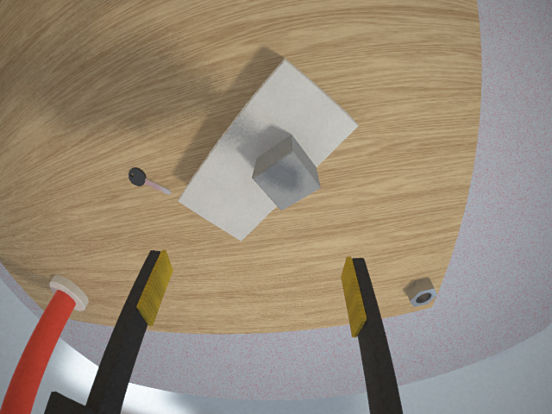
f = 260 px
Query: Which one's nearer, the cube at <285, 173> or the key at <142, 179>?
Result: the cube
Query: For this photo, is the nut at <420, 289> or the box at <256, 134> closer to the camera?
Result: the box
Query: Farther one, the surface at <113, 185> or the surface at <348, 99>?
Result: the surface at <113, 185>
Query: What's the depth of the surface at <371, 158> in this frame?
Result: 21.8 centimetres
